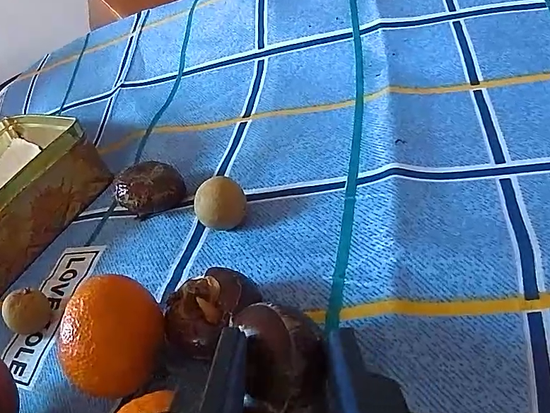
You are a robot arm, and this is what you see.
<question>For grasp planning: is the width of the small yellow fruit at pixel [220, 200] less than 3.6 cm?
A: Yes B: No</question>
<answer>A</answer>
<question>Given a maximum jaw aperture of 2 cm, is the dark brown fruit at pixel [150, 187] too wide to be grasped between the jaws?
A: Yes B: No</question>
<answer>A</answer>
